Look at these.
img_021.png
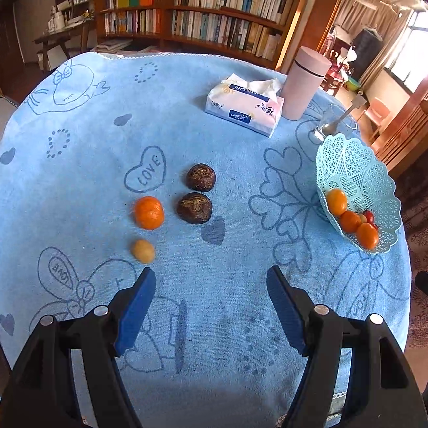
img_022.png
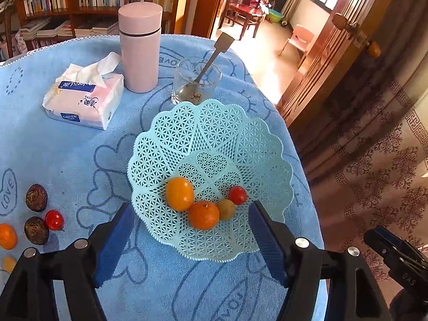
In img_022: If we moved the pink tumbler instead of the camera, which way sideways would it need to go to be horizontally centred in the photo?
right
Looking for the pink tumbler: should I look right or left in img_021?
right
